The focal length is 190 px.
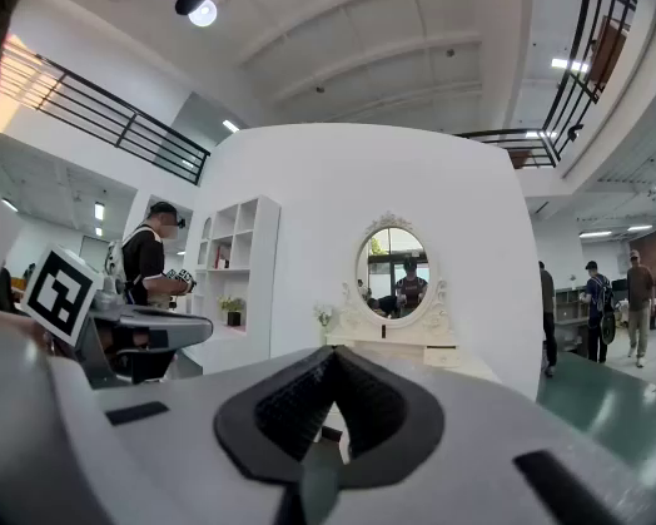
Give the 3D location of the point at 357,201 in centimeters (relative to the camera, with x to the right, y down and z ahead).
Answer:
(22.5, -47.2, 139.1)

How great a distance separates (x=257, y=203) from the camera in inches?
64.69

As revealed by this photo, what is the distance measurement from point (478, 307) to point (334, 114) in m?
5.552

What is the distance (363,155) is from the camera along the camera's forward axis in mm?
1450

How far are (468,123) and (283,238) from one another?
17.109 ft

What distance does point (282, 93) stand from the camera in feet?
12.973

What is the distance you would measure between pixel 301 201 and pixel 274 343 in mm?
1280

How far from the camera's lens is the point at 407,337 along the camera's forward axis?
1012 mm

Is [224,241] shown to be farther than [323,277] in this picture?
Yes

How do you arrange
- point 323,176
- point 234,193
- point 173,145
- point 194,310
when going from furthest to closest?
1. point 173,145
2. point 234,193
3. point 194,310
4. point 323,176

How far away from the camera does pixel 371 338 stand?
3.415 feet

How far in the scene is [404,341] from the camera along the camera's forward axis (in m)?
0.920

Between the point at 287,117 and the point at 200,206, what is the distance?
3.837 m

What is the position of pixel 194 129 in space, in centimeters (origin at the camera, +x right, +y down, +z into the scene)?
(-329.9, -319.4, 346.0)

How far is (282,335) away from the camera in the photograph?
148.5 cm

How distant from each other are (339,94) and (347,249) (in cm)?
483.3

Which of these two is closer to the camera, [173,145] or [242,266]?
[242,266]

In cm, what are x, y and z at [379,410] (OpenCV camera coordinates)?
(2.2, 6.5, 6.9)

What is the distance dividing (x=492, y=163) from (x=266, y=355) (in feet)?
7.486

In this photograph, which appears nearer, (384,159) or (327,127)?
(384,159)

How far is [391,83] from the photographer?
3.270 meters

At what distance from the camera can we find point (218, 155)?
3.130 metres

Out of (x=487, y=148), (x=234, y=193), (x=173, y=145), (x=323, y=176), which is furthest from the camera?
(x=173, y=145)
